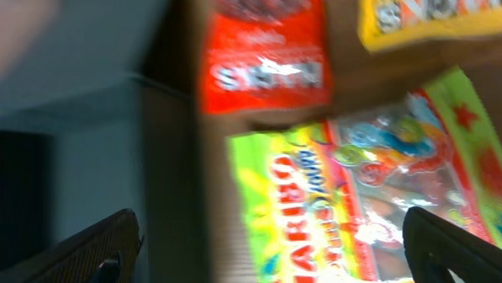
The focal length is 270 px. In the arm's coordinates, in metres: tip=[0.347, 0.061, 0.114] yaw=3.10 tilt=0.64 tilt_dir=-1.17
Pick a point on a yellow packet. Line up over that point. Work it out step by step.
Yellow packet: pixel (414, 10)
Going straight down, the gripper lands at: (312, 198)
Gap right in the picture: about 0.075 m
Gap up in the picture: about 0.132 m
Picture right, in the arm's axes = (cos(yaw), sin(yaw)) = (cos(3.10), sin(3.10)) = (-0.999, 0.042)
Picture up, in the arm's axes = (-sin(yaw), cos(yaw)) = (-0.042, -0.999)
Move = gap right * picture right + gap up * picture up = 0.075 * (-0.999, 0.042) + 0.132 * (-0.042, -0.999) = (-0.080, -0.129) m
Goal = tip + move = (0.347, 0.061) + (-0.080, -0.129) = (0.267, -0.068) m
Length of the move = sqrt((-0.080)^2 + (-0.129)^2) = 0.152 m
Already lined up (within 0.02 m)? 0.152 >= 0.02, so no
